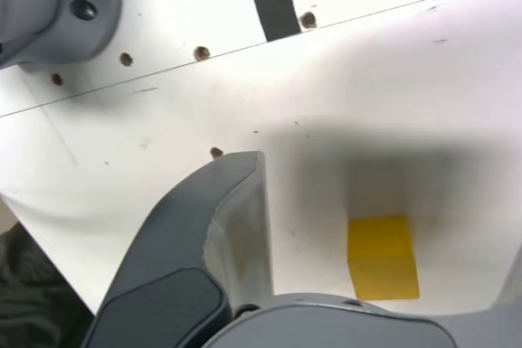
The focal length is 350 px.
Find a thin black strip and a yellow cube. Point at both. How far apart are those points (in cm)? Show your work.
Thin black strip: at (272, 2), depth ~ 18.5 cm
Yellow cube: at (383, 258), depth ~ 21.9 cm
Offset in the image plane ~ 15.8 cm
Depth offset = 21.9 - 18.5 = 3.4 cm
Distance = sqrt(offset in the image plane**2 + depth offset**2) = sqrt(15.8**2 + 3.4**2) = 16.2 cm
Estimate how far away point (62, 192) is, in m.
0.30
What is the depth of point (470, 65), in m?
0.18
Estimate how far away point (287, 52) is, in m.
0.20
